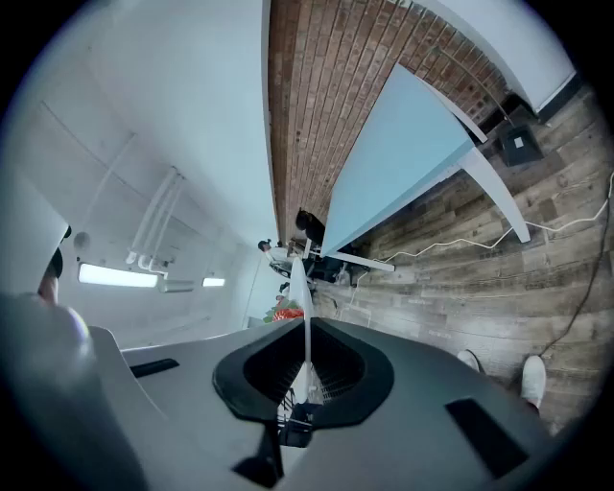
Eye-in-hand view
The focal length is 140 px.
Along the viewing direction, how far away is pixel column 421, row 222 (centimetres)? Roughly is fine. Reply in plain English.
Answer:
The depth is 103 cm.
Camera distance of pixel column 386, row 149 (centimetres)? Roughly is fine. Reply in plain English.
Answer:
46 cm or so.
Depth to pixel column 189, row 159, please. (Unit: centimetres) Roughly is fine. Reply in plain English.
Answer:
I'd say 124 cm.
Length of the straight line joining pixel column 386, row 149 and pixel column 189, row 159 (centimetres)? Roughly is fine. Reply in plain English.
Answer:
Roughly 195 cm.
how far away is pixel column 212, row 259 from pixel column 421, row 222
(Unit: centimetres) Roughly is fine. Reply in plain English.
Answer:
The distance is about 450 cm.
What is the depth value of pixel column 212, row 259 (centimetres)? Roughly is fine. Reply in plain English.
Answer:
Close to 361 cm.
